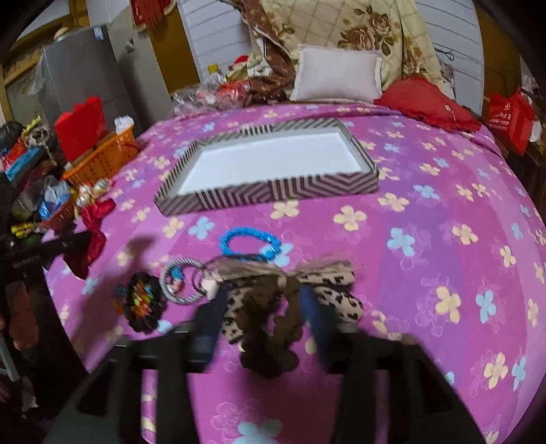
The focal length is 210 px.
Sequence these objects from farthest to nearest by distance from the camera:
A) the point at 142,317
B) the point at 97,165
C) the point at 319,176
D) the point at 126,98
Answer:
the point at 126,98, the point at 97,165, the point at 319,176, the point at 142,317

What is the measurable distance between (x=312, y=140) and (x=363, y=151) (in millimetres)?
146

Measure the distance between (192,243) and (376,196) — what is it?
251 mm

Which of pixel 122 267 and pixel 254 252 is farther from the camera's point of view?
pixel 122 267

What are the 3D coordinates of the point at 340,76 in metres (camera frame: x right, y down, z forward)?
(0.327, -0.669, 0.658)

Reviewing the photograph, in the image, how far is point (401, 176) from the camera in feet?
0.885

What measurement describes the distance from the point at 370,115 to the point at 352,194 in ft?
1.292

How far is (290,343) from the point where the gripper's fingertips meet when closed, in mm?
63

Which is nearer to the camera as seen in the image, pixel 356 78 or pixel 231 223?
pixel 231 223

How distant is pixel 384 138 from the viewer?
1.198 feet

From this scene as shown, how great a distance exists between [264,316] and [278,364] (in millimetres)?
45

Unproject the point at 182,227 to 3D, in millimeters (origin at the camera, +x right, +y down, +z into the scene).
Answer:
(-116, -8, 283)

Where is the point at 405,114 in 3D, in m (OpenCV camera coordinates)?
(0.438, -0.366, 0.453)

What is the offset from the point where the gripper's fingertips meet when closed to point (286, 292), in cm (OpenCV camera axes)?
(1.8, 1.2, 4.0)

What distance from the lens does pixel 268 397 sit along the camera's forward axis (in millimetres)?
126

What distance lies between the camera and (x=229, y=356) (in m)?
0.155

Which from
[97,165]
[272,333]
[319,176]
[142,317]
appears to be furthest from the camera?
[97,165]

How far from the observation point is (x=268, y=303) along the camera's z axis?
169mm

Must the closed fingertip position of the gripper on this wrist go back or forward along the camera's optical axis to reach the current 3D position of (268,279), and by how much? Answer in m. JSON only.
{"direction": "forward", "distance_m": 0.049}

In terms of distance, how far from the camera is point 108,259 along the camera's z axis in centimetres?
27.4

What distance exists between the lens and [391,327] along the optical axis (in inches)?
5.53

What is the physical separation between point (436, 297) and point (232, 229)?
23.9 centimetres

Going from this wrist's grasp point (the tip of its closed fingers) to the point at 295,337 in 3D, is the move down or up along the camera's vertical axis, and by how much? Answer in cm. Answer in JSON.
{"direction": "down", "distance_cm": 4.8}

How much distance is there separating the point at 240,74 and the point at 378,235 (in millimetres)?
1102

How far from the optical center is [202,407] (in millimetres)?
124

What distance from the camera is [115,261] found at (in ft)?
0.874

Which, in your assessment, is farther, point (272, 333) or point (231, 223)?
point (231, 223)
